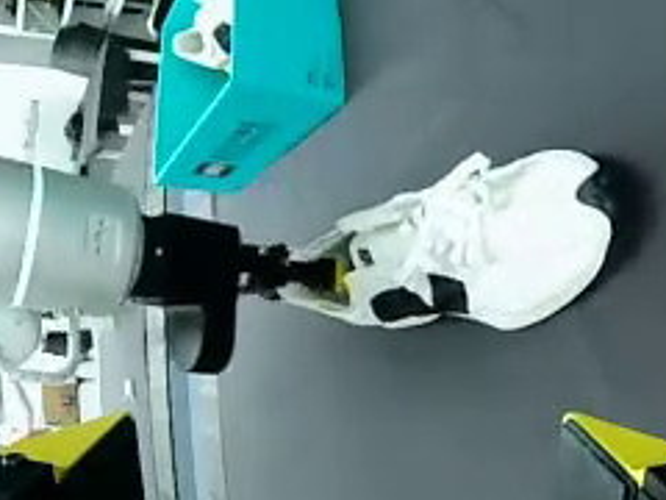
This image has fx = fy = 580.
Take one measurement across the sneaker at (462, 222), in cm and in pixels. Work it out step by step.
True span ≈ 10.5 cm
Opposite edges: (462, 165), (462, 318)
Span in the image = 318 - 165 = 153 px
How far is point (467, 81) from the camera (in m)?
0.48
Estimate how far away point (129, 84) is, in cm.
355.7
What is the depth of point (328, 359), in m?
0.65
